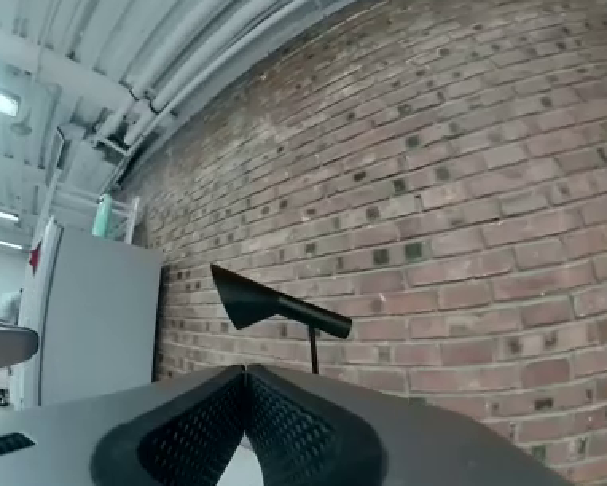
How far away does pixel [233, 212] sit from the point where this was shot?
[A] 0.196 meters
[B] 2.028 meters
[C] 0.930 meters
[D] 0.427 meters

[C] 0.930 meters

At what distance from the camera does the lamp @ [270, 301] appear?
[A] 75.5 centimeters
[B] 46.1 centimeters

[B] 46.1 centimeters

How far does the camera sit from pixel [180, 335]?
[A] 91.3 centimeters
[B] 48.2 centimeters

[A] 91.3 centimeters

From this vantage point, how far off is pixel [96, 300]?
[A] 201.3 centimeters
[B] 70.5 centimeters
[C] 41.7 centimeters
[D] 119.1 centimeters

[B] 70.5 centimeters

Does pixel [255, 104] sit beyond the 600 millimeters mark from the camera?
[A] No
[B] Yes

[B] Yes

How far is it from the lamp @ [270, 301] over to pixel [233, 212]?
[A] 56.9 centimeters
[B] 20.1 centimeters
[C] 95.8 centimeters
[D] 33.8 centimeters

[A] 56.9 centimeters

